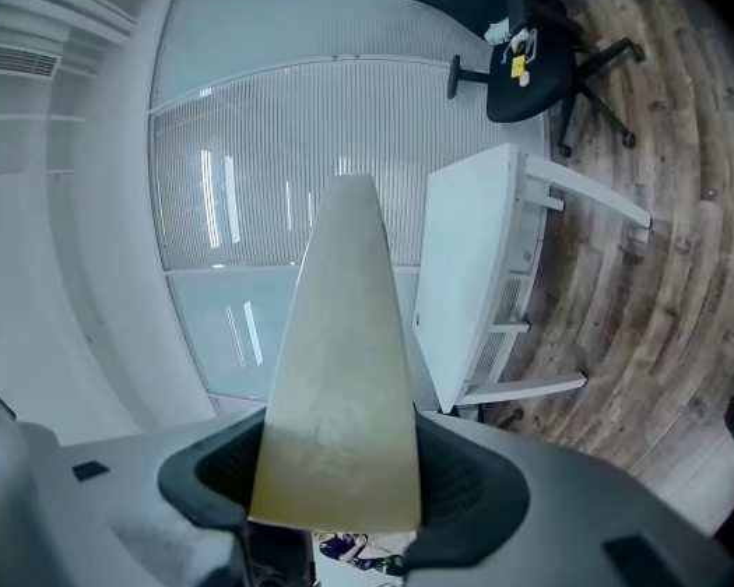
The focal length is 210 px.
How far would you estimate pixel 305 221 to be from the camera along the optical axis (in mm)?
993

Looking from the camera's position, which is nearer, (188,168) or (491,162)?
(491,162)

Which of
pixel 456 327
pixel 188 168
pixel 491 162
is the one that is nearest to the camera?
pixel 491 162

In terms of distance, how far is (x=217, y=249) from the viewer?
101.0cm

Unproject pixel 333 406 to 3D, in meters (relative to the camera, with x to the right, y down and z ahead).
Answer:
(-0.013, 0.046, 0.079)

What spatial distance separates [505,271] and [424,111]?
875 millimetres

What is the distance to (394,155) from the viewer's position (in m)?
0.90

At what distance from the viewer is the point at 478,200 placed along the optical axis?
1.633 feet

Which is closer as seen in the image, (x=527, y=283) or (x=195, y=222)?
(x=195, y=222)

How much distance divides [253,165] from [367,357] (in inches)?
45.97

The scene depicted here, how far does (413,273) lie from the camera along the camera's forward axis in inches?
43.16

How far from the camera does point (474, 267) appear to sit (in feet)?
1.78

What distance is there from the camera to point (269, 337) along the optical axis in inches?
47.58

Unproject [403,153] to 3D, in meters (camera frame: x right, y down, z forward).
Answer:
(0.181, -0.657, 0.894)

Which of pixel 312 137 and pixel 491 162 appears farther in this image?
pixel 312 137

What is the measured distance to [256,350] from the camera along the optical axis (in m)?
1.24

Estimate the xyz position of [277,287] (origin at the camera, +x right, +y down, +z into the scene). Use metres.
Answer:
(-0.493, -0.037, 1.101)

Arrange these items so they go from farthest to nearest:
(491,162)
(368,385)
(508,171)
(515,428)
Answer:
(515,428) → (491,162) → (508,171) → (368,385)

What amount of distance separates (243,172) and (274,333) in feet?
3.03

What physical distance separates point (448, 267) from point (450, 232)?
0.391 ft

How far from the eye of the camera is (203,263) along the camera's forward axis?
103.0 cm

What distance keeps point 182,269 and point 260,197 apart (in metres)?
0.70

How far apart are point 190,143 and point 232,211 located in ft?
1.62
